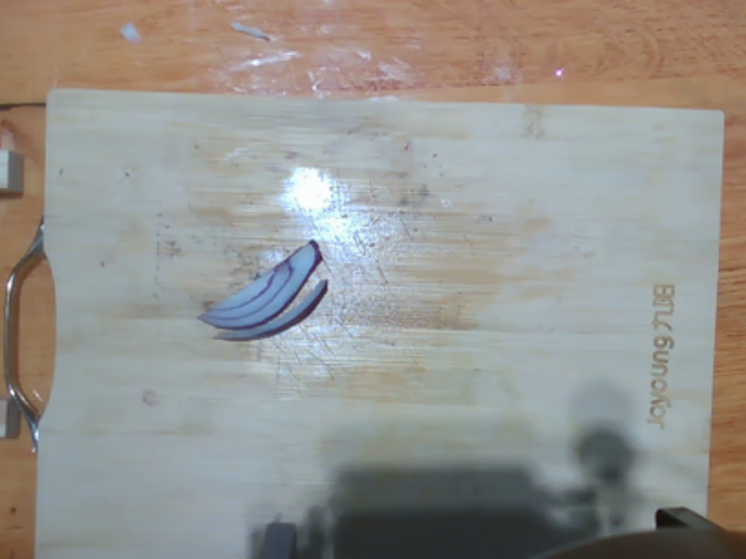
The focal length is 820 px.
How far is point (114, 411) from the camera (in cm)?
41.3
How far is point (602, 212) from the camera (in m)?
0.41
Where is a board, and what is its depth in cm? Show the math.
Position in the image: (472, 413)
Edges: (56, 333), (713, 354)
Size in pixels = sqrt((713 - 56)^2 + (354 - 333)^2) = 657 px
Physical size: about 32.6 cm
Distance from the camera = focal length * physical size / size in pixels = 820 * 32.6 / 657 = 40.7 cm
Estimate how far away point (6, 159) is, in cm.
40.6
